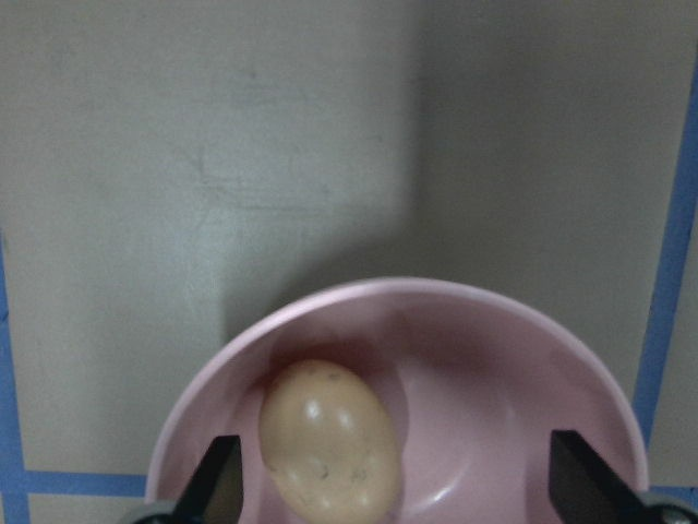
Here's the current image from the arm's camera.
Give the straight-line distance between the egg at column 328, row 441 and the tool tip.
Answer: 0.022 meters
